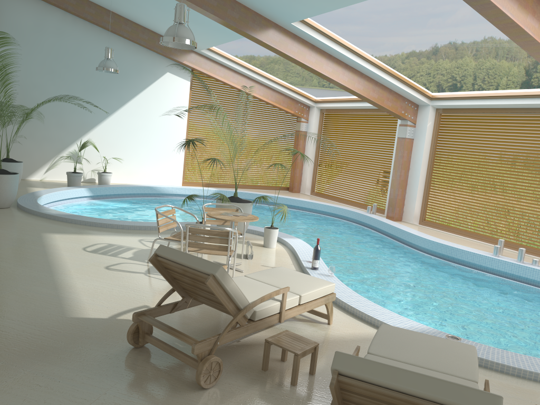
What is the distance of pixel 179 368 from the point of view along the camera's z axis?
11.6ft

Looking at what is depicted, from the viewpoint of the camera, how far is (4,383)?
122 inches

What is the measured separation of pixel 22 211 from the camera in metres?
8.58

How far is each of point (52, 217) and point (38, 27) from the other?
21.9 ft

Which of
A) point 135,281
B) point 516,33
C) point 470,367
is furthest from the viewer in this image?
point 516,33

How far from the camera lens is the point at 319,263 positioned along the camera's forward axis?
680 centimetres

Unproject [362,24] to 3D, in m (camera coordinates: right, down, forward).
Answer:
(4.05, -7.78, 20.45)

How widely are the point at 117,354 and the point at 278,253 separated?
4062 mm

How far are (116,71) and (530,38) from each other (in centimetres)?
833

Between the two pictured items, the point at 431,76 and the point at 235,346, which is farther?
the point at 431,76

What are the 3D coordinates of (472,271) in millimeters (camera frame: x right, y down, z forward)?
(3813, 1294, 8794)

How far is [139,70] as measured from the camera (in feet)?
44.7

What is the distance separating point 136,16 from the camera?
12.4m

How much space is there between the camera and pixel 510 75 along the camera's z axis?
56.6 feet

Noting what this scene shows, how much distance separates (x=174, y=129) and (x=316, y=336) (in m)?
11.2

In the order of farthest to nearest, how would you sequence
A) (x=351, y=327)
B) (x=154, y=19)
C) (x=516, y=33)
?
(x=154, y=19) > (x=516, y=33) > (x=351, y=327)

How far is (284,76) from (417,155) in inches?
426

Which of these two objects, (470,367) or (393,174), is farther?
(393,174)

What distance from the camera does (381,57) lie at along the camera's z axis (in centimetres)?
2030

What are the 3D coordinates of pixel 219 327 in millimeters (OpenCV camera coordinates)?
(-475, 1165, 4369)

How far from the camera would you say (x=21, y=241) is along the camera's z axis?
6.55 metres

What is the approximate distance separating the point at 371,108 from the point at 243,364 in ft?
37.6

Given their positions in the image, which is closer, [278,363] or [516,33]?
[278,363]
